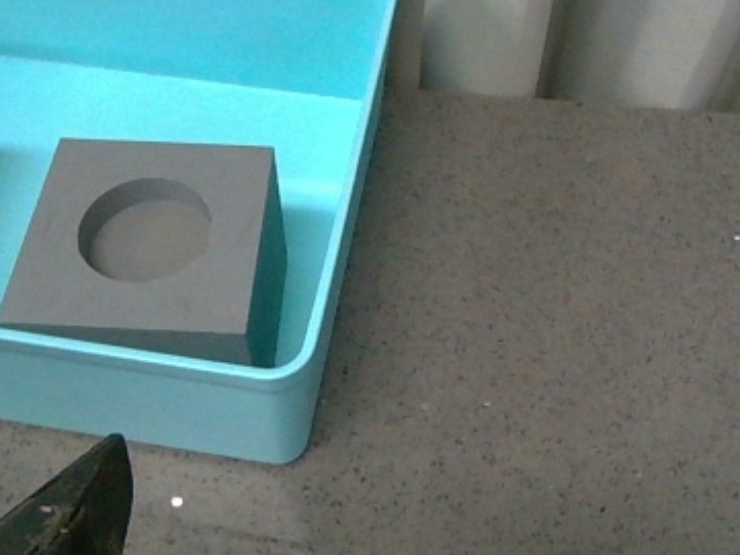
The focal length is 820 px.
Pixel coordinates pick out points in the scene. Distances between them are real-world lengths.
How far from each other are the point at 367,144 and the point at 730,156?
0.226m

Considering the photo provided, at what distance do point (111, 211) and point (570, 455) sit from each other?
0.215 m

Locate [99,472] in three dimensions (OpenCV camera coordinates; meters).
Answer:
(-0.030, 0.021, 0.090)

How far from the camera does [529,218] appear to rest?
420 mm

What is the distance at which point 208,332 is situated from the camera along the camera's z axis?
0.286m

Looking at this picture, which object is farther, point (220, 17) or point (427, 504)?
point (220, 17)

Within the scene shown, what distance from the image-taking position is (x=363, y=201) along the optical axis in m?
0.425

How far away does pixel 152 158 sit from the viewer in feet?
1.088

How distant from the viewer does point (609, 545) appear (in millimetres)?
324

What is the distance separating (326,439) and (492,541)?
0.264 feet

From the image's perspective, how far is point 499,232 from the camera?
0.415 meters

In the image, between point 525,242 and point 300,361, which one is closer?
point 300,361

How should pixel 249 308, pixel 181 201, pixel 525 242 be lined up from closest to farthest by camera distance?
pixel 249 308 → pixel 181 201 → pixel 525 242

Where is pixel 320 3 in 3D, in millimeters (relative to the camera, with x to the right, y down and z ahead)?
(-25, -141, 417)

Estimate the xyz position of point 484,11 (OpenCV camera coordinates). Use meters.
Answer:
(0.062, -0.143, 0.436)

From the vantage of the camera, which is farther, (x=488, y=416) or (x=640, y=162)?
(x=640, y=162)

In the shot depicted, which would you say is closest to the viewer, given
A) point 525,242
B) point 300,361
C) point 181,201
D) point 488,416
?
point 300,361

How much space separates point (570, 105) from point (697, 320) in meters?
0.152

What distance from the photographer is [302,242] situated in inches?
16.06

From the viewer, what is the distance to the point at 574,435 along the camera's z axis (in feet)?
1.152

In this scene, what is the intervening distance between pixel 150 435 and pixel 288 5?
0.751 ft

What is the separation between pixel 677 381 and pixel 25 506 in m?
0.334

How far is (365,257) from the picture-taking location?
405 mm
